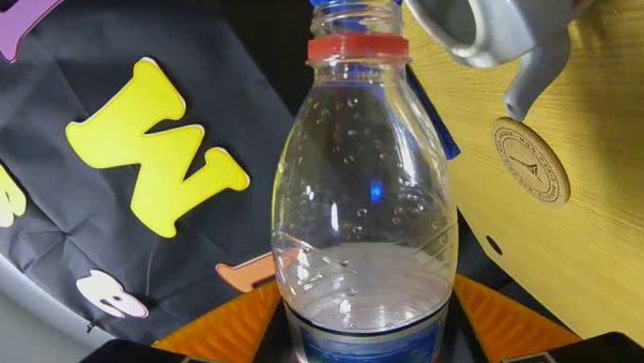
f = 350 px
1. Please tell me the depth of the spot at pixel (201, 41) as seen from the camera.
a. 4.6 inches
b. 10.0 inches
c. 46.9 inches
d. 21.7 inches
d
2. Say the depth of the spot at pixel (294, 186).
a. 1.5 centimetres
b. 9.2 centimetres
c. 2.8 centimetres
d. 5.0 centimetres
b
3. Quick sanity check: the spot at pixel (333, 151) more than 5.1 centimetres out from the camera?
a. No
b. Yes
b
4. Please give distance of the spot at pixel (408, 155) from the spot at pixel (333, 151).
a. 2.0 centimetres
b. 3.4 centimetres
a
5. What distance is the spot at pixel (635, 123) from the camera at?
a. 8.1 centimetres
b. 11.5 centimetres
b
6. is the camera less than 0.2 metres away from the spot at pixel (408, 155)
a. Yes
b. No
a
